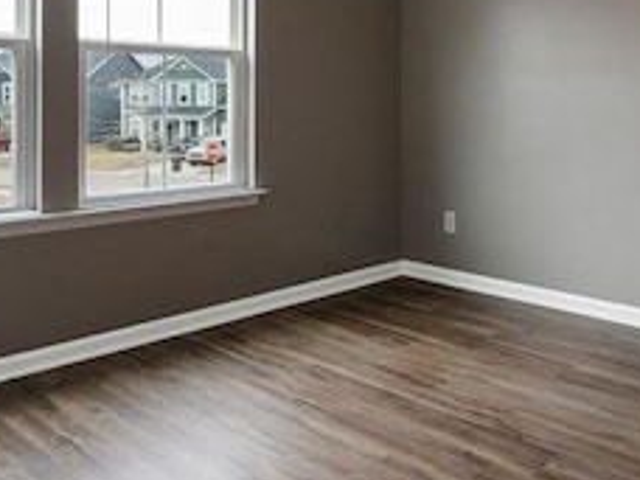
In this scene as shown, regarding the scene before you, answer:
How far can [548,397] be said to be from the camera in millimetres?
2978

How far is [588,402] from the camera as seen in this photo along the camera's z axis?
114 inches

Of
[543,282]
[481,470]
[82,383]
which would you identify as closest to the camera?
[481,470]

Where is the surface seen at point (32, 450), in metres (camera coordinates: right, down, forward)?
(-0.90, 0.65, 2.84)

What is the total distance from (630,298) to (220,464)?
2197mm

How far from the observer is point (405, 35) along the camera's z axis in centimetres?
468

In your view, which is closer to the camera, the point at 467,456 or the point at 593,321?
the point at 467,456

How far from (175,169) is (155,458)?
1.66m

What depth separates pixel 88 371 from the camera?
11.6 feet

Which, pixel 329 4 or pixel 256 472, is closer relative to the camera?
pixel 256 472

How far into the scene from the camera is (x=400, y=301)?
4.36m

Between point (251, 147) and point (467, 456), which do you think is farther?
point (251, 147)

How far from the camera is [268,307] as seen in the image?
4305mm

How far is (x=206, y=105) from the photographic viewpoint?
4045 mm

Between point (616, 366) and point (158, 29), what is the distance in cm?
265

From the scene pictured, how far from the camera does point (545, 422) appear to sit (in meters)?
2.78

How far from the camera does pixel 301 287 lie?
14.6ft

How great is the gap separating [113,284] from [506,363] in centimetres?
181

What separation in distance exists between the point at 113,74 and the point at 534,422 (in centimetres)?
241

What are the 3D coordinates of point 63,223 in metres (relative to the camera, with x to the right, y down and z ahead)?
(-1.07, -0.10, 3.53)

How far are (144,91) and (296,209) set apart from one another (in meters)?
1.07

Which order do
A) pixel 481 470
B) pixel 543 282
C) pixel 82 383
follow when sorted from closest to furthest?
pixel 481 470
pixel 82 383
pixel 543 282

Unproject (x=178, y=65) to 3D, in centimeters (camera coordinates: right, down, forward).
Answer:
(-69, -89, 388)
